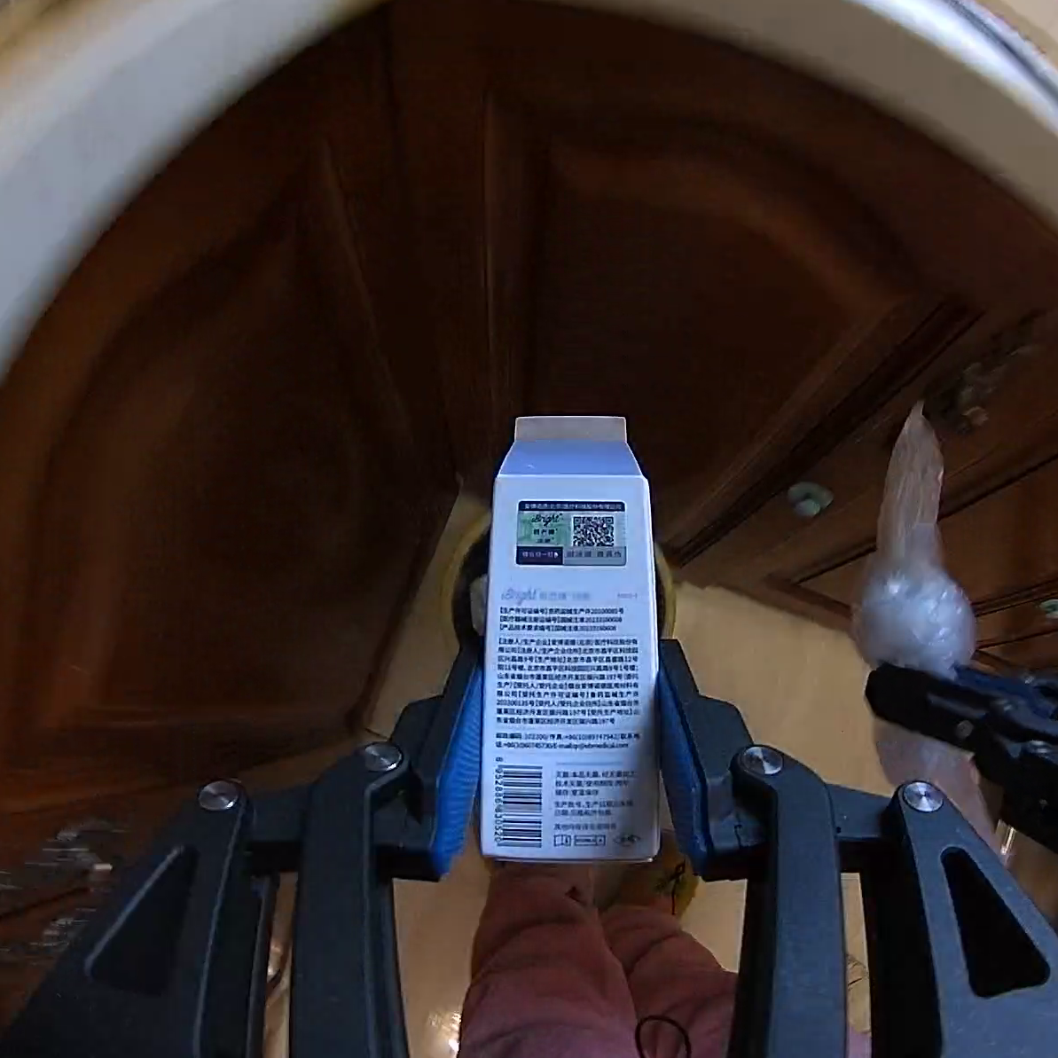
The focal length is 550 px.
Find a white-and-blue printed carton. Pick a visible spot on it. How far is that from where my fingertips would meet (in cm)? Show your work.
Where the fingertips would meet: at (559, 662), depth ~ 13.1 cm
White-and-blue printed carton: at (571, 673), depth ~ 10.6 cm
Ahead = object depth - fingertip depth = 10.6 - 13.1 = -2.5 cm
Right of the fingertips ~ 0.2 cm
Down from the fingertips ~ -0.4 cm
Total distance = sqrt(ahead**2 + right**2 + down**2) = sqrt((-2.5)**2 + 0.2**2 + (-0.4)**2) = 2.5 cm
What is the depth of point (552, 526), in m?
0.119
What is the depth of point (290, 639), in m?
0.372
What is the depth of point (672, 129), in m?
0.194
